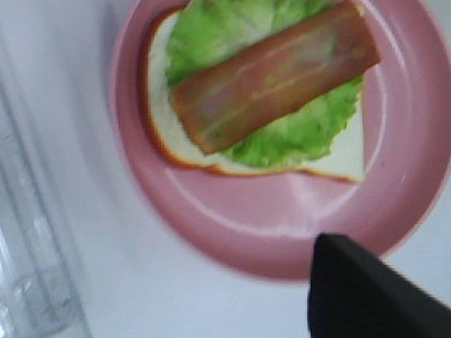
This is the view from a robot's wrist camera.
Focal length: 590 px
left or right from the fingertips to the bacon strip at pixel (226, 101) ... right
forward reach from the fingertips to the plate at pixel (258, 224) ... 0.21 metres
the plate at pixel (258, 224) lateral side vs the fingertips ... right
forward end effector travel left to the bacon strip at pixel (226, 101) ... 0.20 metres
